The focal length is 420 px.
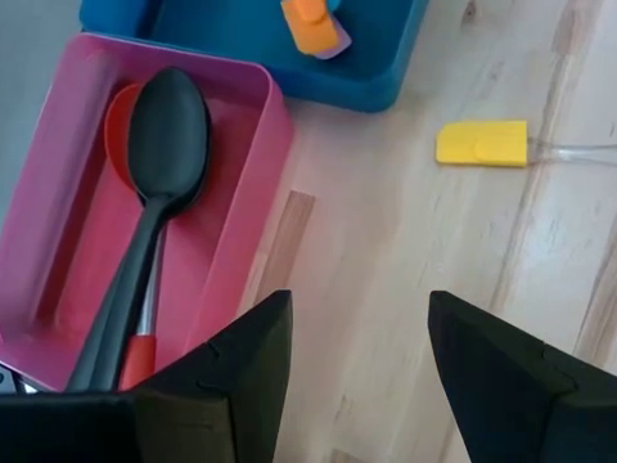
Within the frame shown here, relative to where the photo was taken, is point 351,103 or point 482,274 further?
point 351,103

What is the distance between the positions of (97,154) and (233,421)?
0.372 metres

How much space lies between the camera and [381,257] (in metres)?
0.301

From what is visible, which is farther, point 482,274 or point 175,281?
point 175,281

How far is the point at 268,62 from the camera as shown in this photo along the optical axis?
34.6cm

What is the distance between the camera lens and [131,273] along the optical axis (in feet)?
0.953

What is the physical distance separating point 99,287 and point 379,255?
0.805 feet

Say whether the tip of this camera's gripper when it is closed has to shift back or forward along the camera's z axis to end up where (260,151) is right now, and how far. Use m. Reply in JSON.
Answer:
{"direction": "forward", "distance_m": 0.172}

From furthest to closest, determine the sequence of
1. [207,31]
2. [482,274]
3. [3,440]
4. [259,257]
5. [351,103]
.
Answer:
[207,31] → [259,257] → [351,103] → [482,274] → [3,440]

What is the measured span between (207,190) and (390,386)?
20.9 centimetres

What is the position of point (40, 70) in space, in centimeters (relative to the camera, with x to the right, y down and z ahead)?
(-105.6, -63.6, 167.2)

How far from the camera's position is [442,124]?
299 mm

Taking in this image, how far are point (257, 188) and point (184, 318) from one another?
0.429 feet

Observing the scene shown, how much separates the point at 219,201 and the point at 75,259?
0.149 metres

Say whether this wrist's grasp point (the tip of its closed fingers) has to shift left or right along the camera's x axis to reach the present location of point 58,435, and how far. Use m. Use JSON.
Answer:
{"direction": "left", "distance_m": 0.036}

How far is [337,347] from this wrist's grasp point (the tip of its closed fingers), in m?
0.205

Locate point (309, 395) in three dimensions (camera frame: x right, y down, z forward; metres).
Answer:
(0.001, 0.121, 0.305)

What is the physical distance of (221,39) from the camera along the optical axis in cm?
36.2

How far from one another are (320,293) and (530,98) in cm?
20.3

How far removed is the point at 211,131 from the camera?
319 millimetres

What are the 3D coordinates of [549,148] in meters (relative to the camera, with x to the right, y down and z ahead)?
(0.163, -0.056, 0.275)

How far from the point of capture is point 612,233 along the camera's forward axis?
0.844ft

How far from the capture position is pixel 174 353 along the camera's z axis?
344 millimetres

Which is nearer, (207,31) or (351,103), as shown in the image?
(351,103)

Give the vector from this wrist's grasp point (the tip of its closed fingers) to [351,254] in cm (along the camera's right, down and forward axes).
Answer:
(1.8, -0.3, 19.9)

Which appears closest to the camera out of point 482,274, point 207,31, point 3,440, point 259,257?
point 3,440

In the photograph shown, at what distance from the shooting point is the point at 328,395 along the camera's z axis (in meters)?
0.301
